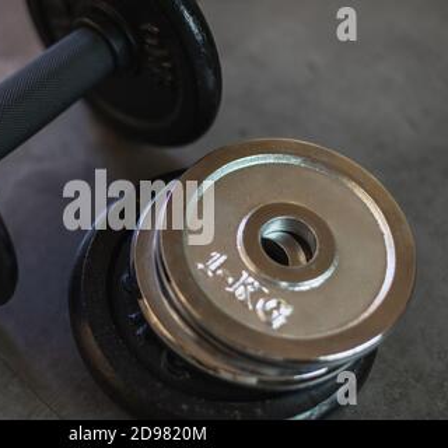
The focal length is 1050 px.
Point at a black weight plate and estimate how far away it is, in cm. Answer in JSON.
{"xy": [154, 361], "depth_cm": 52.2}
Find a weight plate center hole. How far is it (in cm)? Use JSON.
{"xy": [289, 241], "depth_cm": 53.2}
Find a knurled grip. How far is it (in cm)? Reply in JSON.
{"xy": [30, 98], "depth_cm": 54.2}
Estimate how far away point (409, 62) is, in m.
0.687
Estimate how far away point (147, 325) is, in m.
0.522
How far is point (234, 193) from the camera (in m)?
0.534
